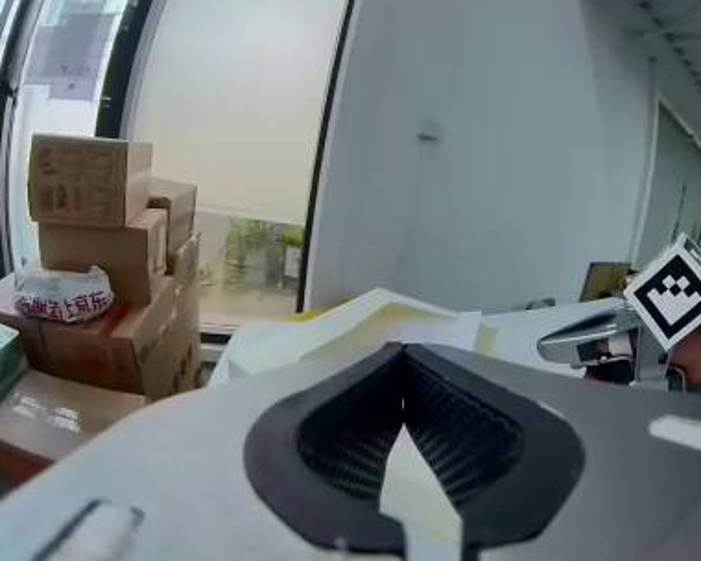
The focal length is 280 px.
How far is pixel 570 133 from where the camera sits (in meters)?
1.03

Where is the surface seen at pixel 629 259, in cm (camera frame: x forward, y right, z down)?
(153.1, 212.1, -3.3)

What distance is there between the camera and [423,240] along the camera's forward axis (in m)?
1.09

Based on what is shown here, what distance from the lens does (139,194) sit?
22.83 inches

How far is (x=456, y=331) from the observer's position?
44.7 centimetres

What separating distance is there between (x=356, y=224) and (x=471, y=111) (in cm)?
66.1

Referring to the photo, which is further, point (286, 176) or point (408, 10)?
point (286, 176)

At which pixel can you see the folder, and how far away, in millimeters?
[355,310], 448 millimeters

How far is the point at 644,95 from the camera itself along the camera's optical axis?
1.03 metres

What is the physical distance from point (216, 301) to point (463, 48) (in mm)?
1614

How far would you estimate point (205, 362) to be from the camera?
1.37m

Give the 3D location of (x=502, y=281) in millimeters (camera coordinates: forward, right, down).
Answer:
(1267, 744, 30)

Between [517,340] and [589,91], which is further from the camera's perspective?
[589,91]

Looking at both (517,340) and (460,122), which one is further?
(460,122)

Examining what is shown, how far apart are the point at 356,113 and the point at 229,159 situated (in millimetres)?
625

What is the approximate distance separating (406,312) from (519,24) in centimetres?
138.3

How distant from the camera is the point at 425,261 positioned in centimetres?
112.8

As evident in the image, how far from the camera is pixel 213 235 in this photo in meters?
1.25
